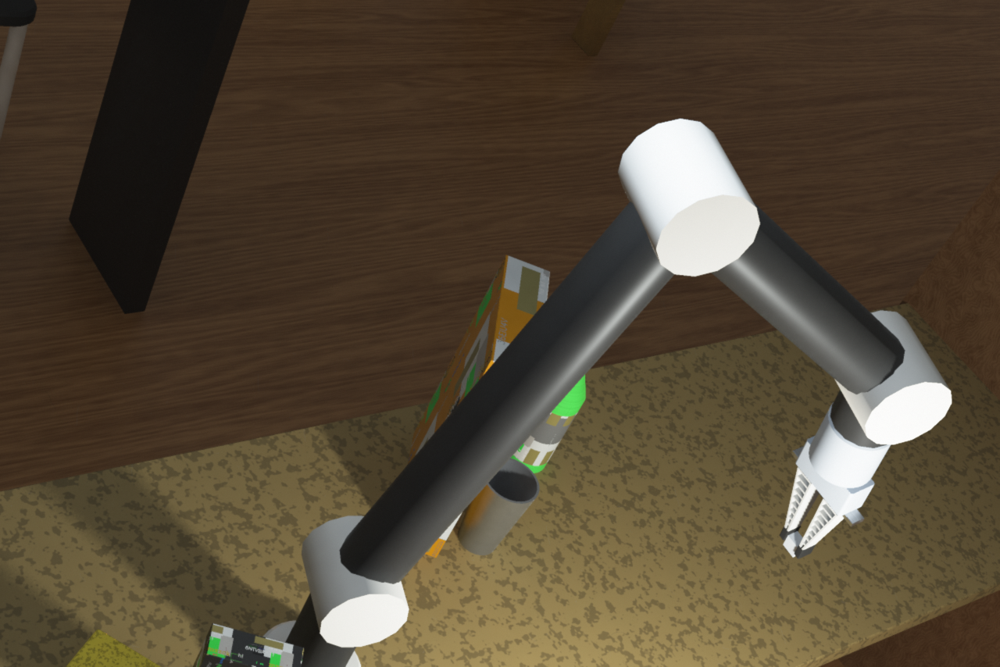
Between the block at column 793, row 542 and the surface at column 513, row 357, the nearer to the camera turns out to be the surface at column 513, row 357.
Of the cup at column 498, row 508 and the surface at column 708, row 301, the camera is closer to the cup at column 498, row 508.
In camera coordinates, the surface at column 461, row 386 has a depth of 1.82 metres.
The distance from the camera to the surface at column 877, row 170 comes out to 4.49 metres.
Measured point to point, the block at column 793, row 542 and the cup at column 498, row 508 are 0.34 metres apart.
The distance between the lens and the surface at column 499, row 412 is 1.42 metres.
From the camera's viewpoint, the closer of the surface at column 550, row 440 and the surface at column 445, row 436 is the surface at column 445, row 436.
